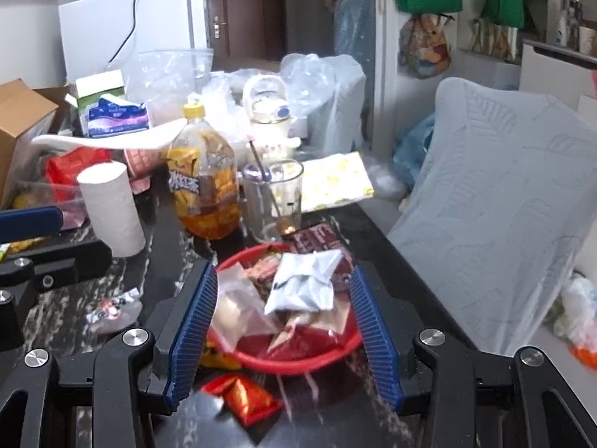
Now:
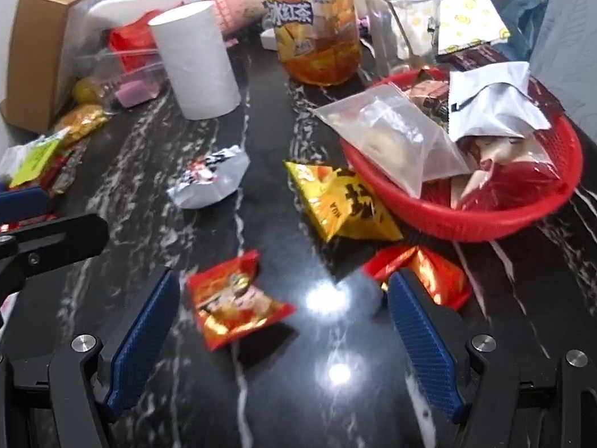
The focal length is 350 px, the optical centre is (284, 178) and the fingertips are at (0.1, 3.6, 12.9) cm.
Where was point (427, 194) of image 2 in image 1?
[252, 343]
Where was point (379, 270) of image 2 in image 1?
[213, 389]
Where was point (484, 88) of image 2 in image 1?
[292, 277]
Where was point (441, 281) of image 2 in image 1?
[250, 399]
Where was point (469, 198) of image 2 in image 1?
[277, 349]
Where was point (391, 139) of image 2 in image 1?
[226, 307]
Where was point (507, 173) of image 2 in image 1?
[306, 334]
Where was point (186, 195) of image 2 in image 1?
[98, 325]
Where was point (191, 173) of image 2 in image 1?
[103, 308]
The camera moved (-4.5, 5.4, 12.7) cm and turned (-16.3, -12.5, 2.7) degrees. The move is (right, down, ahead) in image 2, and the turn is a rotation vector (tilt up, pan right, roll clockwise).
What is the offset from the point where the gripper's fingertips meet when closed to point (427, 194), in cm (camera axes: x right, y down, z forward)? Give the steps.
Same point in image 1: (252, 343)
Lens distortion: too large to triangulate
Depth: about 20.4 cm
Right of the camera: about 8.9 cm
Down from the camera: about 1.0 cm
Offset = (right, down, depth) - fingertips = (8.9, 1.0, 20.4) - (0.1, 3.6, 12.9) = (8.8, -2.6, 7.5) cm
Between the fingers? no
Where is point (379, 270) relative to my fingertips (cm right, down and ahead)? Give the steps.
Same point in image 1: (213, 389)
Lens distortion: too large to triangulate
Depth: about 18.5 cm
Right of the camera: about 5.3 cm
Down from the camera: about 5.1 cm
Offset = (right, down, depth) - fingertips = (5.3, 5.1, 18.5) - (0.1, 3.6, 12.9) = (5.2, 1.5, 5.6) cm
Between the fingers? no
